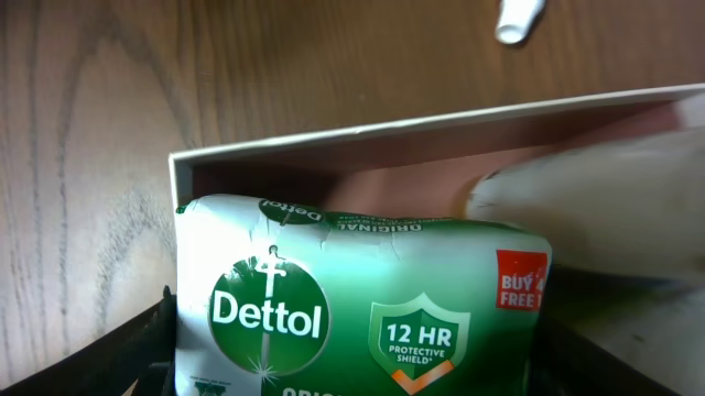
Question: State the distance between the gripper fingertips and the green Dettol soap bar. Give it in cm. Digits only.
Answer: 2.4

